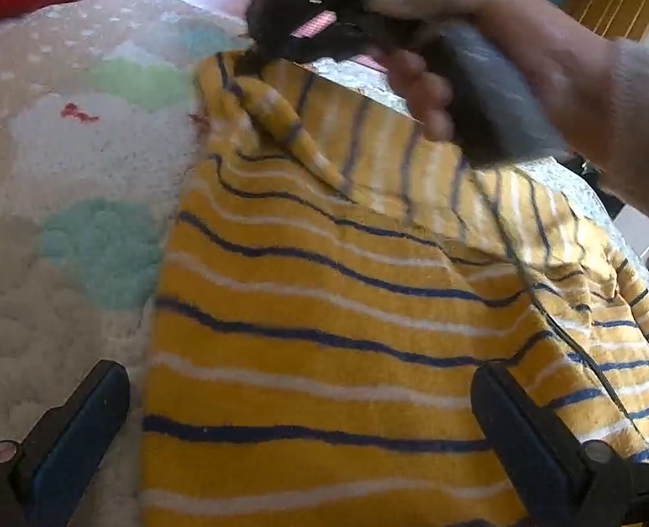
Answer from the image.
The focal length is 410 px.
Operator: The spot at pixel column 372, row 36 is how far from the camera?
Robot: roughly 17 cm
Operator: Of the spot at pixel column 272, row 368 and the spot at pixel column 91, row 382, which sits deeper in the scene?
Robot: the spot at pixel column 272, row 368
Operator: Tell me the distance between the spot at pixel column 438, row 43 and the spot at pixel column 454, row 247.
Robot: roughly 13 cm
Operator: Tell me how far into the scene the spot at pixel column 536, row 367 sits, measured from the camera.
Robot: roughly 17 cm
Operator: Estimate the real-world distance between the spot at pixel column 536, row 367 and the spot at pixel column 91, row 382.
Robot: roughly 18 cm
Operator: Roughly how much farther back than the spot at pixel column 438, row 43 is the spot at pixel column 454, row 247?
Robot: roughly 10 cm
